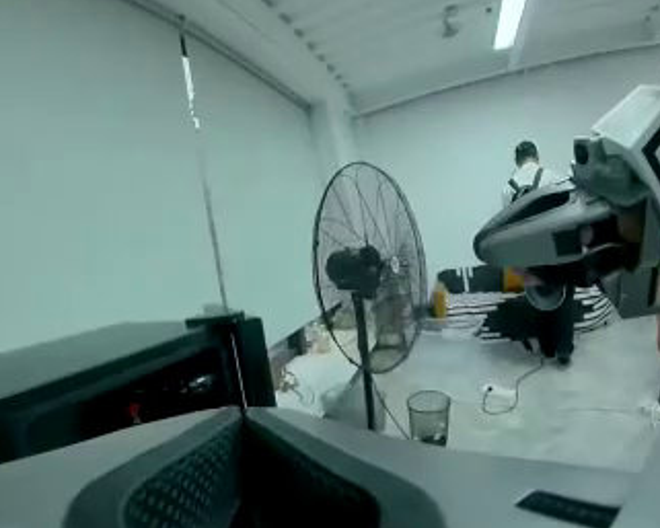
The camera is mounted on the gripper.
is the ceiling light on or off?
on
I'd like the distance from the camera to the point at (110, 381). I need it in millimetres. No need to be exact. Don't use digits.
Two hundred eighty-three millimetres
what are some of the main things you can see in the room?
standing fan, waste bin, person, ceiling light, robot parts
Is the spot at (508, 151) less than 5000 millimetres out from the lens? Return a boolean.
True
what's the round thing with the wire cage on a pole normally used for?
blowing air to cool people
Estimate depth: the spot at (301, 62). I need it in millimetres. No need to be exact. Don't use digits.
Two thousand two hundred thirty-three millimetres
